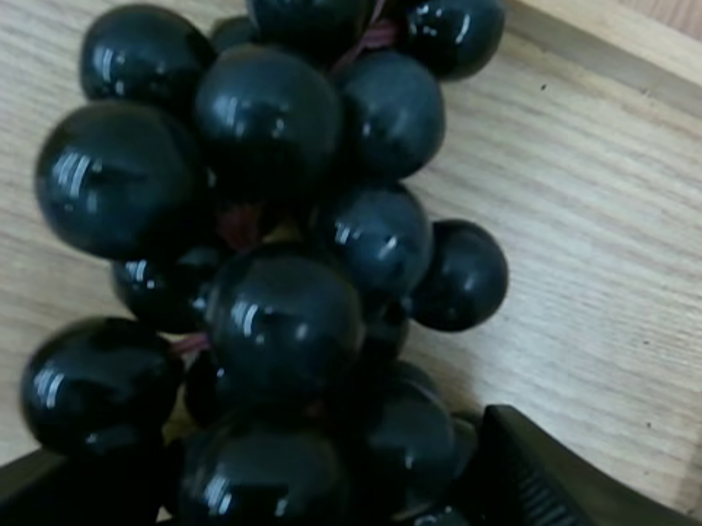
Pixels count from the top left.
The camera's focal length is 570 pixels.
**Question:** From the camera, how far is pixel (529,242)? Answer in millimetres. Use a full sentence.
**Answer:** Pixel (529,242) is at a depth of 130 mm.

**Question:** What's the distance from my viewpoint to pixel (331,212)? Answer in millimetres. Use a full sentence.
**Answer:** The depth of pixel (331,212) is 83 mm.

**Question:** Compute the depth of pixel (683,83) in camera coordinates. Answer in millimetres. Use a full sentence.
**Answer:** The depth at pixel (683,83) is 116 mm.

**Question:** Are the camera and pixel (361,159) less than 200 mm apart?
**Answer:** yes

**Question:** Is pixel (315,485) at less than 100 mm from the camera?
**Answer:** yes

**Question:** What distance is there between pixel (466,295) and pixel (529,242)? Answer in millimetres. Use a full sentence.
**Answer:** A string stretched from pixel (466,295) to pixel (529,242) would measure 43 mm.

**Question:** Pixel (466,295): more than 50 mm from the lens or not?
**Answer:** yes

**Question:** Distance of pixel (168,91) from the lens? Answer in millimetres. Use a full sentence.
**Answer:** Pixel (168,91) has a depth from the camera of 84 mm.

